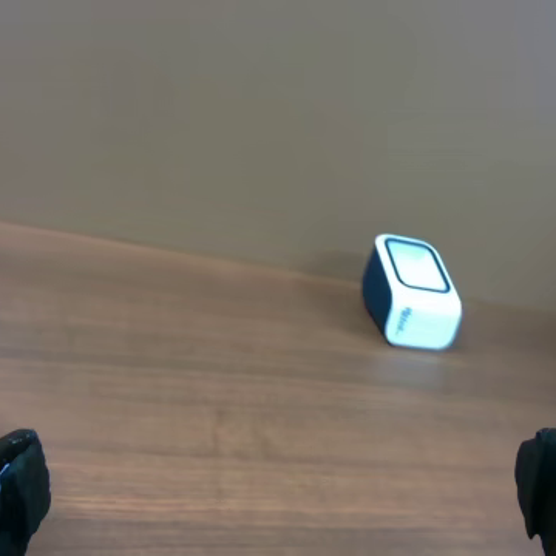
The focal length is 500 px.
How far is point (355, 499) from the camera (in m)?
0.35
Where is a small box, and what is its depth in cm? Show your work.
Position in the image: (406, 286)
Edge pixels: (364, 288), (458, 296)
Span in pixels = sqrt((458 - 364)**2 + (296 - 288)**2) = 94 px
Physical span ~ 11.1 cm
Distance = focal length * physical span / span in pixels = 500 * 11.1 / 94 = 59.0 cm
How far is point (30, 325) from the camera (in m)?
0.42
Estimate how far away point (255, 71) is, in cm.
54.9
